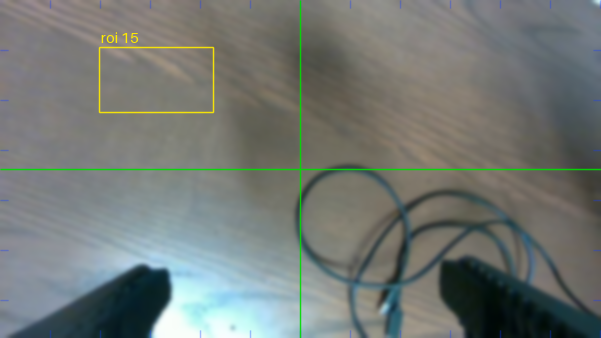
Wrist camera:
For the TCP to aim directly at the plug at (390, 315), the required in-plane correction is 0.10m right and 0.22m down.
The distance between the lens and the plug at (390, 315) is 0.33m.
